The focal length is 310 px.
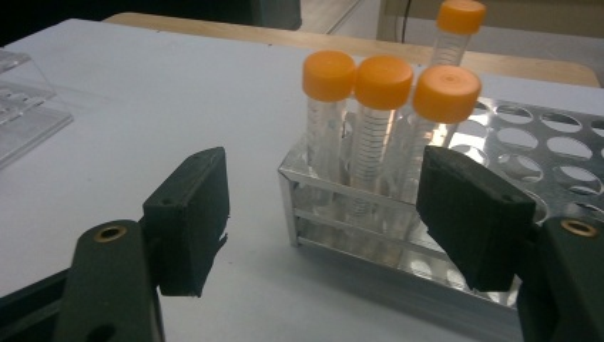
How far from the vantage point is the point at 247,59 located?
1.329 feet

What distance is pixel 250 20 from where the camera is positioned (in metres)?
1.518

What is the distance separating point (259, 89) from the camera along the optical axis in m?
0.351

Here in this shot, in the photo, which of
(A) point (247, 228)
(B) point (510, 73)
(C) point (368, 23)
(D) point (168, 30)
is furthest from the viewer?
(C) point (368, 23)

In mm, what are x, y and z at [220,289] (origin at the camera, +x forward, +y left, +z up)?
(189, 50, -73)

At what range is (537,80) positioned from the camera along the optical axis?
0.368 meters

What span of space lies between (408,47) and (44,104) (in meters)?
0.464

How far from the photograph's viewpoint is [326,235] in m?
0.188

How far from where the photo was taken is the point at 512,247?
2.85 inches

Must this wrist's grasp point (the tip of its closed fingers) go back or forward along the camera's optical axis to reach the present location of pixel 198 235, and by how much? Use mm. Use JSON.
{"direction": "back", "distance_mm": 36}

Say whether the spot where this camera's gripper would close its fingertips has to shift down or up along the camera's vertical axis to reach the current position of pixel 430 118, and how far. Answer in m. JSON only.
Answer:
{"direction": "up", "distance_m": 0.025}

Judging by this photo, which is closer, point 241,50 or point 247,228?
point 247,228

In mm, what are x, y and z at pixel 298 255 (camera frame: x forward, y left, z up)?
(203, 2, -56)

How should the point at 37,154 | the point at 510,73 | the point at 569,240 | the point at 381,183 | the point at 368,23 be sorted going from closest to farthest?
the point at 569,240
the point at 381,183
the point at 37,154
the point at 510,73
the point at 368,23

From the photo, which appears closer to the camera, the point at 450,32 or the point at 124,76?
the point at 450,32

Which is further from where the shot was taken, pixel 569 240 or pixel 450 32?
pixel 450 32

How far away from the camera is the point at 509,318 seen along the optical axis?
17.0 centimetres

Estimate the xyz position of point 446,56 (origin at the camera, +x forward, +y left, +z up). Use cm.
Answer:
(16.4, -7.7, 6.1)

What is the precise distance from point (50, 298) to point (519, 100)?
380mm

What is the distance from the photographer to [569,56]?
1707 millimetres

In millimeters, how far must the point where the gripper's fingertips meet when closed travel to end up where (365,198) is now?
40

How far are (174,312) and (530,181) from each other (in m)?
0.200

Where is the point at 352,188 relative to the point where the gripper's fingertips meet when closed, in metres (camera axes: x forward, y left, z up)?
(0.033, -0.015, -0.002)

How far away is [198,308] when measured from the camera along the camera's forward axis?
182 mm

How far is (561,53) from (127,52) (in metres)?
2.206

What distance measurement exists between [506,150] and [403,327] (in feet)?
0.357

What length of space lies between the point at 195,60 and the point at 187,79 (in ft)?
0.164
